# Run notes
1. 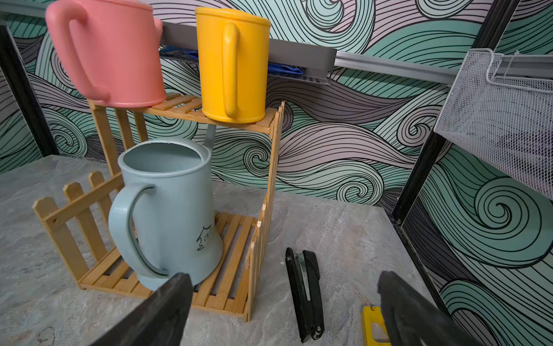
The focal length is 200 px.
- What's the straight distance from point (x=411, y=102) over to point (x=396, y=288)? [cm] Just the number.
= 56.4
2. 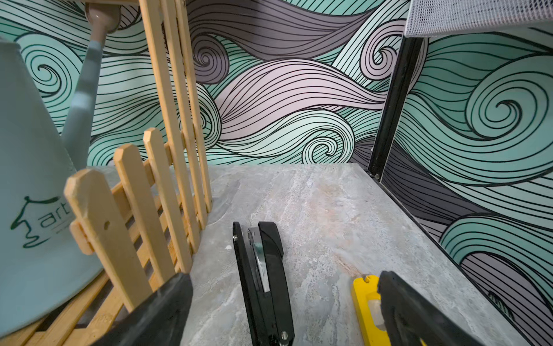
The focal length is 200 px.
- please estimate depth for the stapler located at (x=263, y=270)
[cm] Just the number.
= 22.2
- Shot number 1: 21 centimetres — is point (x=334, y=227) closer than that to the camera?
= no
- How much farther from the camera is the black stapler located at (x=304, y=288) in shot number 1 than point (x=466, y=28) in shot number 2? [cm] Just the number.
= 12.2
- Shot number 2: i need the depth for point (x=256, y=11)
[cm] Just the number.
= 39.0
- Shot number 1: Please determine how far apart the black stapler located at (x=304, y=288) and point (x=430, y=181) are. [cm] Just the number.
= 45.9
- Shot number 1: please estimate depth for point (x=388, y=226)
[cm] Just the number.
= 55.9
